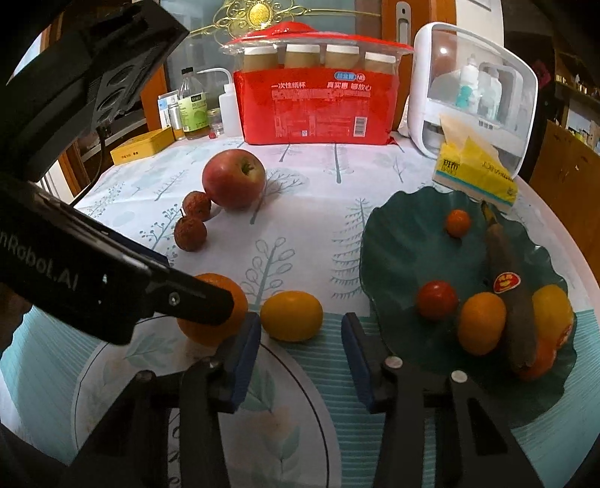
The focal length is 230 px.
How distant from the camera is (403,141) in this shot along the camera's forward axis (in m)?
0.41

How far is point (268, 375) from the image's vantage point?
0.12 metres

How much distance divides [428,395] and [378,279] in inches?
3.52

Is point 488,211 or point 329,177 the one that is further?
point 329,177

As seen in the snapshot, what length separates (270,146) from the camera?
377mm

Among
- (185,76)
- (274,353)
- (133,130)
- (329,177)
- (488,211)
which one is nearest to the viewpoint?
(274,353)

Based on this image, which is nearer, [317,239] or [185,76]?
[317,239]

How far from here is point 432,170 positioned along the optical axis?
313 mm

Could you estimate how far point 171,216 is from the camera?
0.24m

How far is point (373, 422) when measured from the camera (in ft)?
0.33

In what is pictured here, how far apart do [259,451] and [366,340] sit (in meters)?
0.09

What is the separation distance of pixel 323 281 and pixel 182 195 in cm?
22.7

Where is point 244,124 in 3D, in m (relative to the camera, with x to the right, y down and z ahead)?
(-0.104, -0.246, 0.362)

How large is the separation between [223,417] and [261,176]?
0.687 ft

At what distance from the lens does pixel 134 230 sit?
0.23 meters

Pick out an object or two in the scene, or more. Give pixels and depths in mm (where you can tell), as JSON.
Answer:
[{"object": "orange", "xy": [209, 333], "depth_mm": 116}, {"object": "dark green plate", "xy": [398, 255], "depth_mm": 171}, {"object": "yellow box", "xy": [143, 150], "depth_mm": 422}, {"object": "yellow citrus", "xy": [291, 316], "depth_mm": 121}, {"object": "dark banana", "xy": [506, 270]}, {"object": "white appliance", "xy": [473, 90]}]

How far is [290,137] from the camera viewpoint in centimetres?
37.1

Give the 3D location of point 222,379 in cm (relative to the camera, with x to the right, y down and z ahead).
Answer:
(-2.7, 4.3, 7.0)
